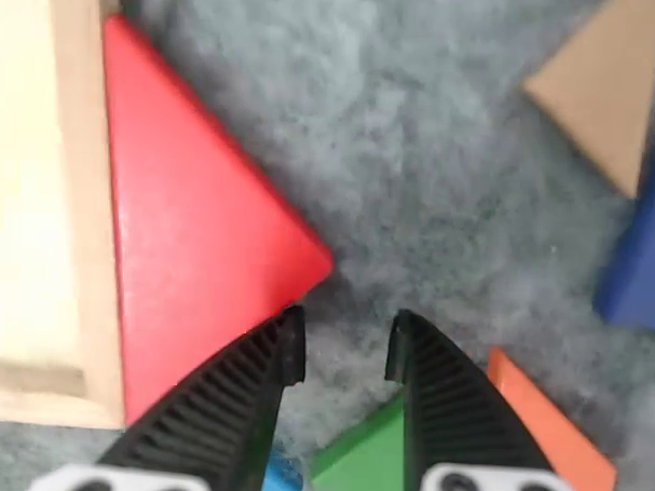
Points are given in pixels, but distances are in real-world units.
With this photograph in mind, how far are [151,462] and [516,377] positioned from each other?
0.278ft

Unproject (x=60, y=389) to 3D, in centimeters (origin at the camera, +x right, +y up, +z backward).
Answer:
(-6.8, -3.7, -12.7)

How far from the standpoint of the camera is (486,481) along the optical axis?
0.07 metres

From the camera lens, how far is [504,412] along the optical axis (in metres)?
0.09

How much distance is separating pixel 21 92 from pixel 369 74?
78 millimetres

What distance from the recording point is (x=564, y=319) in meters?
0.12

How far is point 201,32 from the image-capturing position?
105 mm

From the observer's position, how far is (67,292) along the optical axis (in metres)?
0.13

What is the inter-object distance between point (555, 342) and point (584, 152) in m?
0.05

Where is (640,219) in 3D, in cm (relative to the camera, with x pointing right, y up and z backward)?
(7.0, 0.6, -10.7)

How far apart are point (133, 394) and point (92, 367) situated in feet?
0.04

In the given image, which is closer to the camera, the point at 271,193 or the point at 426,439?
the point at 426,439

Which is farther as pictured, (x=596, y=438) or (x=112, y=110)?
(x=596, y=438)

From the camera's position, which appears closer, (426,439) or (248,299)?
(426,439)

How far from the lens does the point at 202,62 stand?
107 mm

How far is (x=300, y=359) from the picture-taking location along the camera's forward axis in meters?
0.12

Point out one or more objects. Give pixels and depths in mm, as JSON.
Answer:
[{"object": "flat red triangle", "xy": [191, 257], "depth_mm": 111}]

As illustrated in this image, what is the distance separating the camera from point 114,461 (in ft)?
0.25
